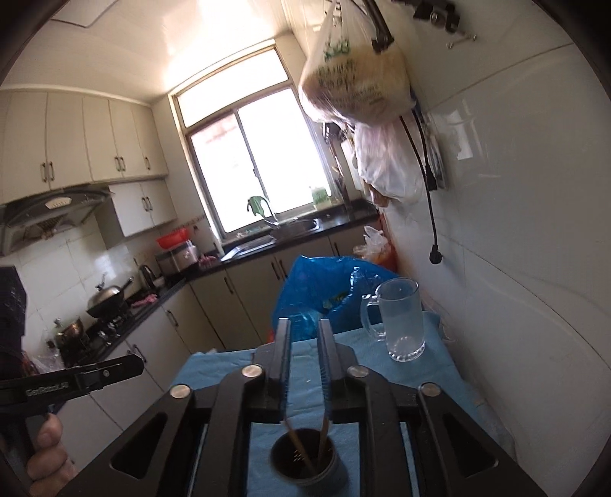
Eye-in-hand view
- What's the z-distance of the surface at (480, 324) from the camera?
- Roughly 15.6 in.
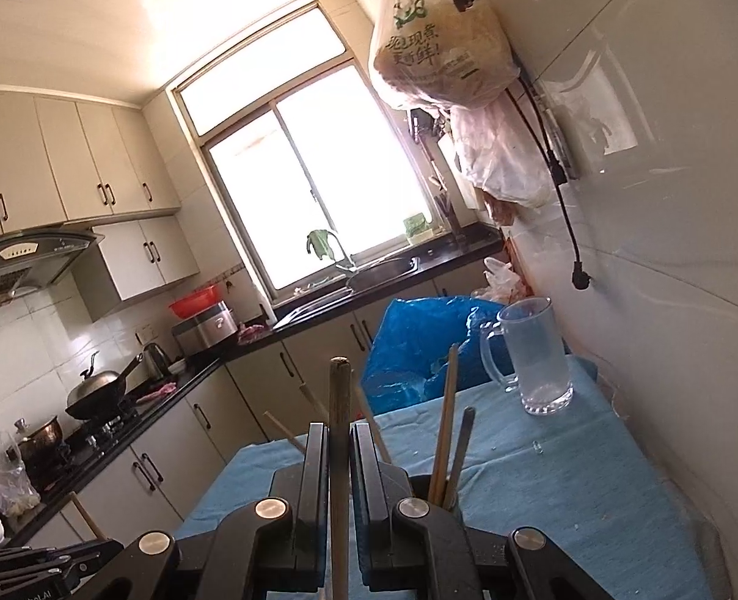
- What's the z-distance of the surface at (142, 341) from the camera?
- Roughly 75.6 in.
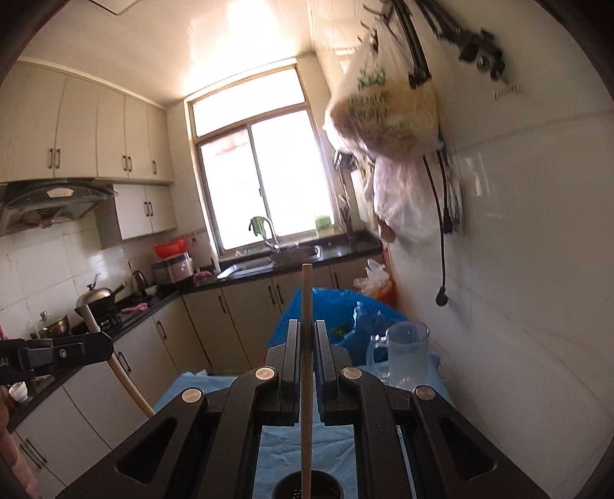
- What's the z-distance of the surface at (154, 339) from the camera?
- Roughly 46.8 in.
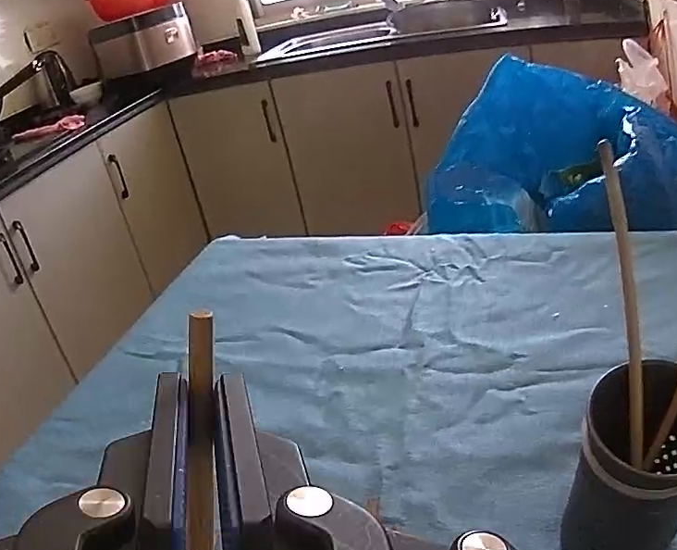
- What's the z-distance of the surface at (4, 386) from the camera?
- Roughly 41.8 in.
